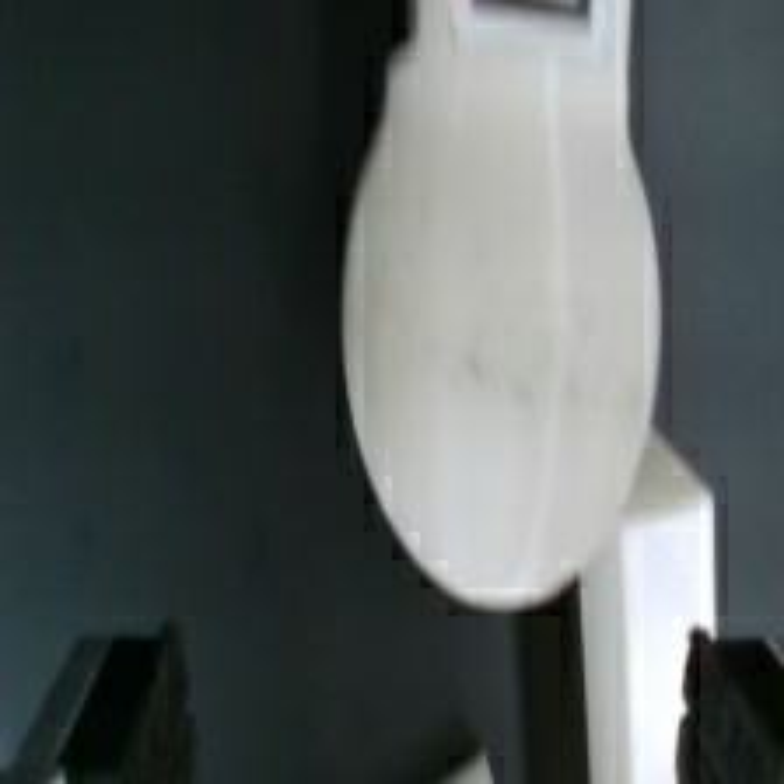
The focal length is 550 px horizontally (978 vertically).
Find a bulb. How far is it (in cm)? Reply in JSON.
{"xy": [502, 285], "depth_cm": 8.3}
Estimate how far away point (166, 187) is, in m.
0.133
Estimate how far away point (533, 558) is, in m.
0.095
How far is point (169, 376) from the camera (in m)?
0.140
